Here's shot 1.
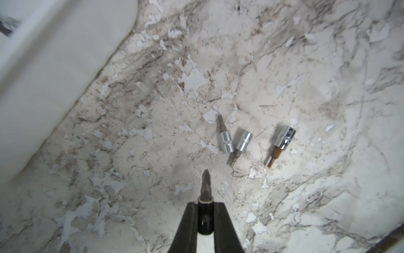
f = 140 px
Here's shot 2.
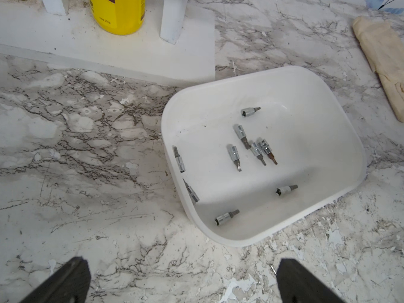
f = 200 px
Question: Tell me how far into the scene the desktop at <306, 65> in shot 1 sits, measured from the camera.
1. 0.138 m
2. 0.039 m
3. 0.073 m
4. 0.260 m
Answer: 1. 0.138 m

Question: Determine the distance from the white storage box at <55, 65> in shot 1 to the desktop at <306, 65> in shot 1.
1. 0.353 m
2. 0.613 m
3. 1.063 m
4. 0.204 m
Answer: 4. 0.204 m

